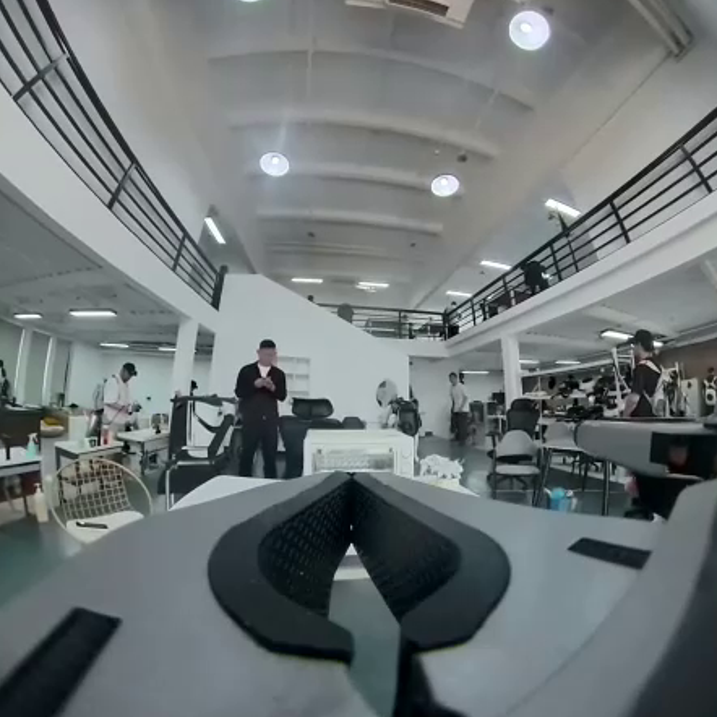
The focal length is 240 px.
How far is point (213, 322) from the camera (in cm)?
468.6
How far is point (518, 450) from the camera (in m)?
2.345
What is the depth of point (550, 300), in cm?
336.8
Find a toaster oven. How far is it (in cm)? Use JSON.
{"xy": [359, 455], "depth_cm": 91.0}
